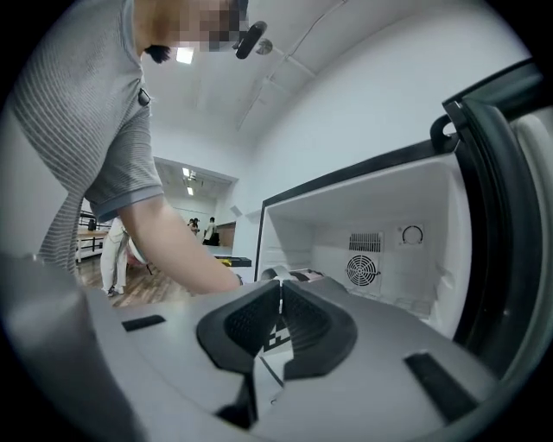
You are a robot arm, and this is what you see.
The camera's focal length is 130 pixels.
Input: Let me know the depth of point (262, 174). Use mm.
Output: I'd say 1891 mm.
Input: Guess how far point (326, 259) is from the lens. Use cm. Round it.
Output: 40 cm, roughly.
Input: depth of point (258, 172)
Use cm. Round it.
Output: The depth is 204 cm.
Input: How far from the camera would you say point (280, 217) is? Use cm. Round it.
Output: That's 38 cm.
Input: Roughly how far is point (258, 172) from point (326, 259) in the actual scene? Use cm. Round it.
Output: approx 193 cm
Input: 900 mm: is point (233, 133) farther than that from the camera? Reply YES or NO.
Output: YES
